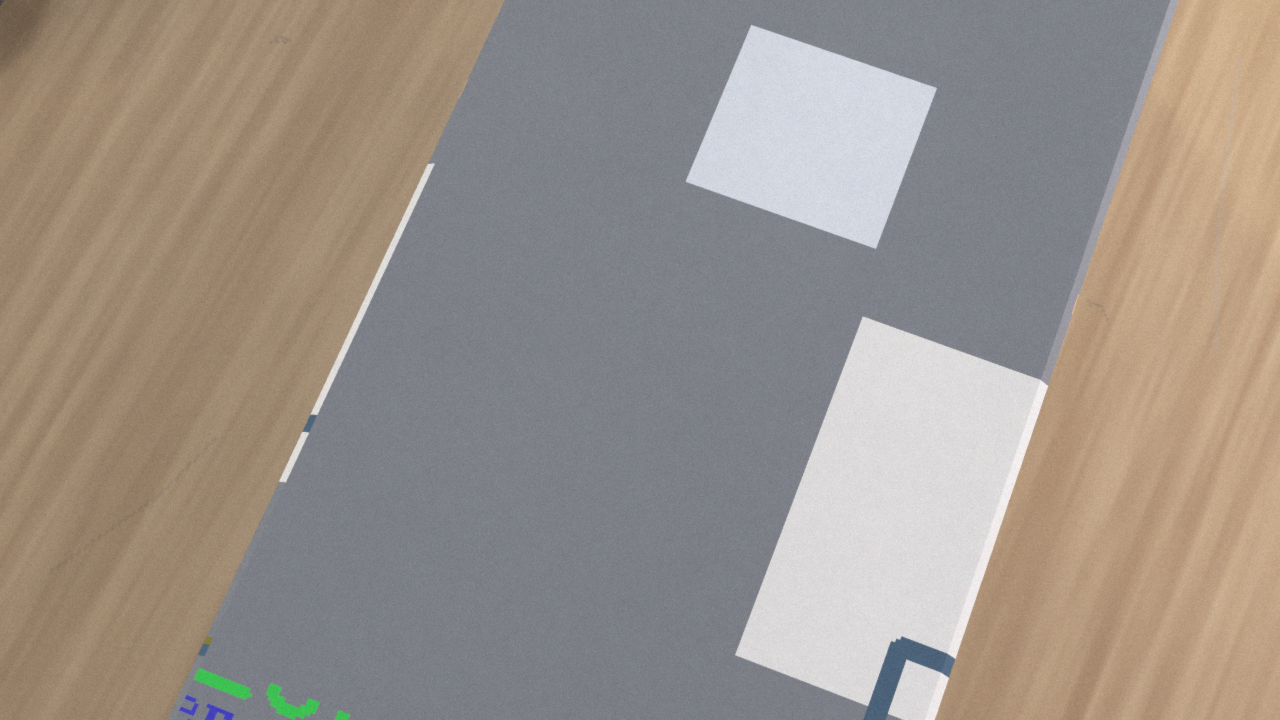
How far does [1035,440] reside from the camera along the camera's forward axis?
0.409m

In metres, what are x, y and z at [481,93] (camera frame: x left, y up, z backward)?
(0.015, 0.024, -0.179)

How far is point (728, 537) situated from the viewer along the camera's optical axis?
0.165 m

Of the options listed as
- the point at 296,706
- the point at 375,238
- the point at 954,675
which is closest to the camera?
the point at 296,706

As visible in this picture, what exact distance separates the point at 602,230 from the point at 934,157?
0.031 meters

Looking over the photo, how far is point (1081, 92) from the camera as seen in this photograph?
0.179 m

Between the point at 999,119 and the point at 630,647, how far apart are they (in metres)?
0.059

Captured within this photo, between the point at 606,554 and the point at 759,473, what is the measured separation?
0.015m

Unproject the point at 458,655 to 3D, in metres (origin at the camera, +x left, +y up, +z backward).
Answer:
(0.015, -0.024, -0.162)

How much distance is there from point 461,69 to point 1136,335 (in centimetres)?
15.9

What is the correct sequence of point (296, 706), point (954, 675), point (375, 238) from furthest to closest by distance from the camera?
point (375, 238) > point (954, 675) > point (296, 706)

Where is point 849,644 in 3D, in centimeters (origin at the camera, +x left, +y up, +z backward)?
(-1.7, -2.4, -16.2)

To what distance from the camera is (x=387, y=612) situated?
0.163 m

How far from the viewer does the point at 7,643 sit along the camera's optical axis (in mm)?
396

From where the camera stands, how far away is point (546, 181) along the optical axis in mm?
176

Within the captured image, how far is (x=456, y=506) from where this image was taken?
16.6 centimetres

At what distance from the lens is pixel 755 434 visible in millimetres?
168

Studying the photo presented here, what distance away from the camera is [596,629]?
6.39 inches

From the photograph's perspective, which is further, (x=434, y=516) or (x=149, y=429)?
(x=149, y=429)

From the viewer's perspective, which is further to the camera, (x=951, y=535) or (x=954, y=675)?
(x=954, y=675)

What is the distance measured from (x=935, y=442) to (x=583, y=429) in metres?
0.030

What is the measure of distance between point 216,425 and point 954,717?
0.537 ft
